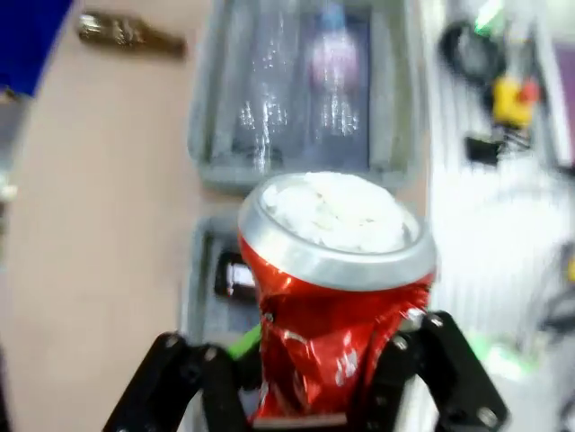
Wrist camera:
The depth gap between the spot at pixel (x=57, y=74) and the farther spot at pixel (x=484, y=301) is 10.2 centimeters.
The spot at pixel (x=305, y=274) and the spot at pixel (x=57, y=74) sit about 54.7 centimeters from each other.
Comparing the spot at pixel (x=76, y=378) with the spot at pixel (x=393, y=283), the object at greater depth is the spot at pixel (x=76, y=378).
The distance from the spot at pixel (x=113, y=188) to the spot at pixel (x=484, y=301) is 62.0 centimeters.
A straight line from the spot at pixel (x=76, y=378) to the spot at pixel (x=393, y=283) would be 45.3 centimeters long.
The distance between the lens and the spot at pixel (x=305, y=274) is 9.8 centimeters.
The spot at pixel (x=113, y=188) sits 37.8 centimeters from the camera.
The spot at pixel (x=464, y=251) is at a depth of 51.1 centimeters.
